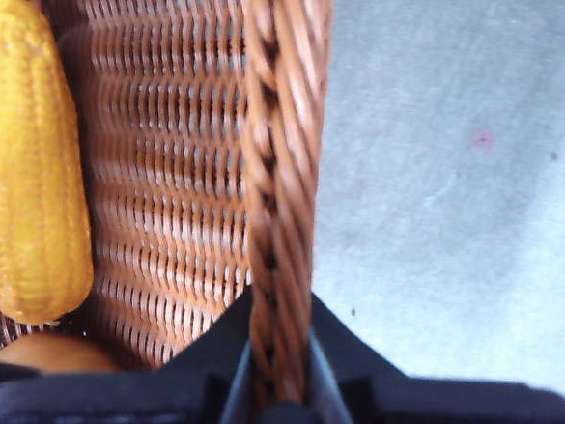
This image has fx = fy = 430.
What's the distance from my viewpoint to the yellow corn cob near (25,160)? 0.182 m
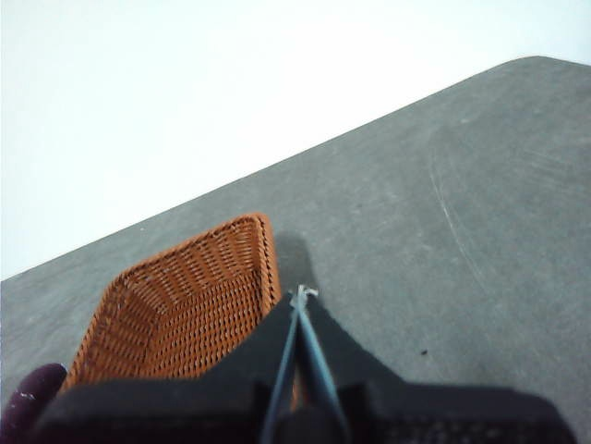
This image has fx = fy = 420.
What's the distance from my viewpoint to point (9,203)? 0.745 m
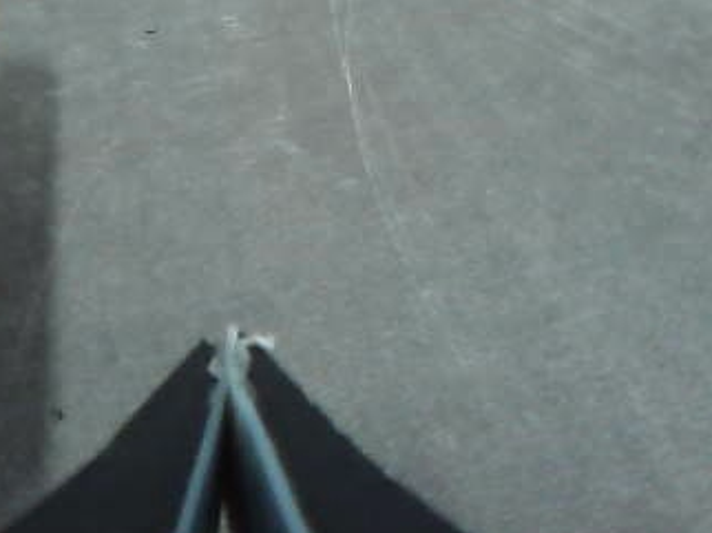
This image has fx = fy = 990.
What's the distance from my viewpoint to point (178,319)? 0.313 m
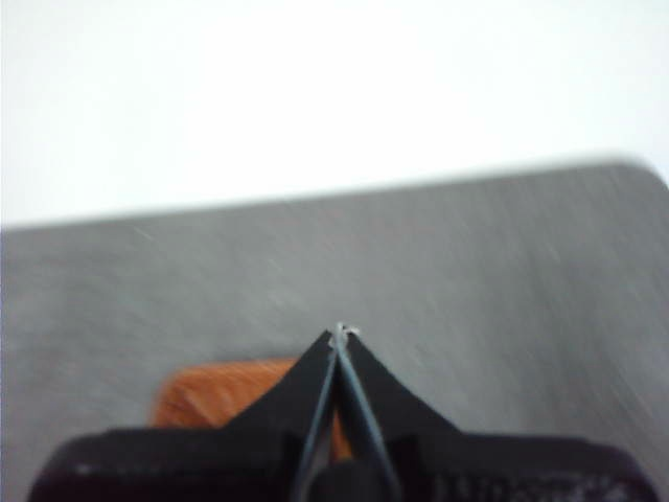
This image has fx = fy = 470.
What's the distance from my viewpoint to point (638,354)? 0.495 m
